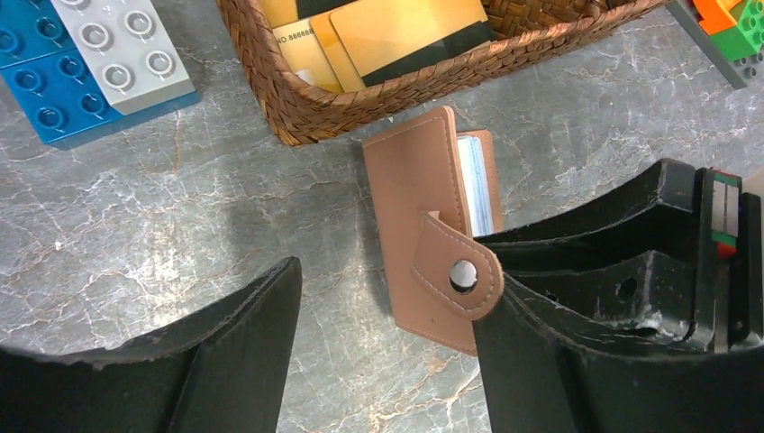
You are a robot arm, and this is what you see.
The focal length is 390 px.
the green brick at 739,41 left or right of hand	Right
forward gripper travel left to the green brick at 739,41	8.3 in
